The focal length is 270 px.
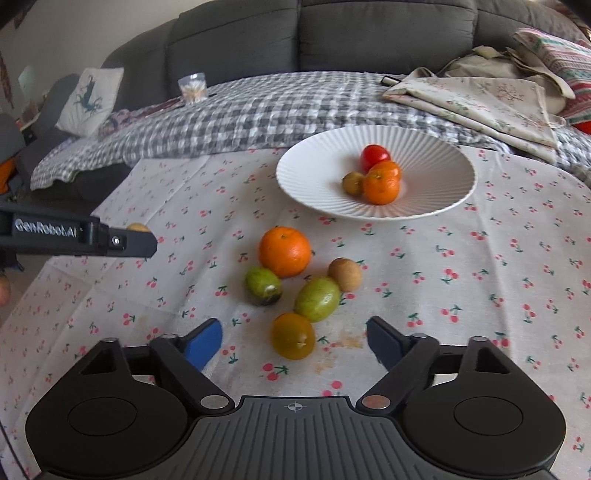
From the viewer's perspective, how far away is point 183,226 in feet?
1.05

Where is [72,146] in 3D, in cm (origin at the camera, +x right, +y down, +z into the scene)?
(-102.8, -50.2, 88.1)

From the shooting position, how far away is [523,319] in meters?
0.16

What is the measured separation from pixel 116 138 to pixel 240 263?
66.4 centimetres

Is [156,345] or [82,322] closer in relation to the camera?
[156,345]

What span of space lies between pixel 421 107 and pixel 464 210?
21.3 centimetres

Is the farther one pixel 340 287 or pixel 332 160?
pixel 332 160

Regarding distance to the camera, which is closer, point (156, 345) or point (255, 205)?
point (156, 345)

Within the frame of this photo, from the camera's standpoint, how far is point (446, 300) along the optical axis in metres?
0.19

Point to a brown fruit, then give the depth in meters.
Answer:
(353, 183), 0.278 meters

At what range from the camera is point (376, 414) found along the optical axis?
5.3 cm

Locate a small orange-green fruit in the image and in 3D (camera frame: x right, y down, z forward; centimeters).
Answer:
(293, 336), at (-0.2, 5.1, 16.9)

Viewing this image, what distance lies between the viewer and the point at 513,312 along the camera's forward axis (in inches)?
6.45

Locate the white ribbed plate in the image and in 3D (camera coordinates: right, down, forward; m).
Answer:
(307, 174), at (0.012, -0.093, 0.306)

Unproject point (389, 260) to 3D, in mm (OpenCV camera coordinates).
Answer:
(80, 5, 227)

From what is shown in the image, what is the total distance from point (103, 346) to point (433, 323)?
0.19m

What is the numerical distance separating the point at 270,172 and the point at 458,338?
30.9 centimetres

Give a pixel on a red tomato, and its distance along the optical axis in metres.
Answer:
[374,156], 0.299 metres

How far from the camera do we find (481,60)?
450mm

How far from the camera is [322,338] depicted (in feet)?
0.61

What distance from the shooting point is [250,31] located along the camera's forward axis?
0.74 metres
